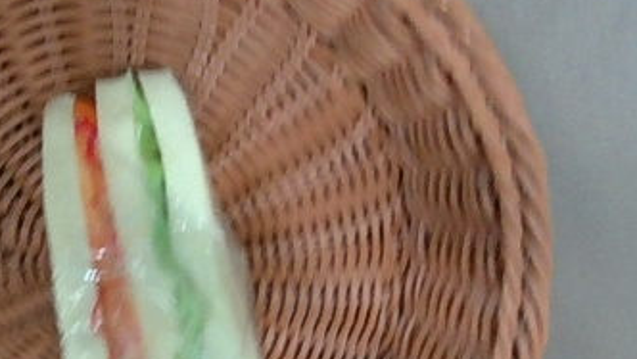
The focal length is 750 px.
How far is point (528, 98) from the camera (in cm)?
26.1
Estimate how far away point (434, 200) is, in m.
0.251
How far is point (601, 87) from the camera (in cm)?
25.8
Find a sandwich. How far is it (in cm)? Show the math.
Pixel: (154, 348)
Endpoints: (59, 343), (252, 322)
Span in the image = sqrt((252 - 59)^2 + (343 - 322)^2) = 194 px
Physical span ≈ 5.4 cm
Distance from the camera = focal length * physical span / span in the image = 750 * 5.4 / 194 = 20.9 cm
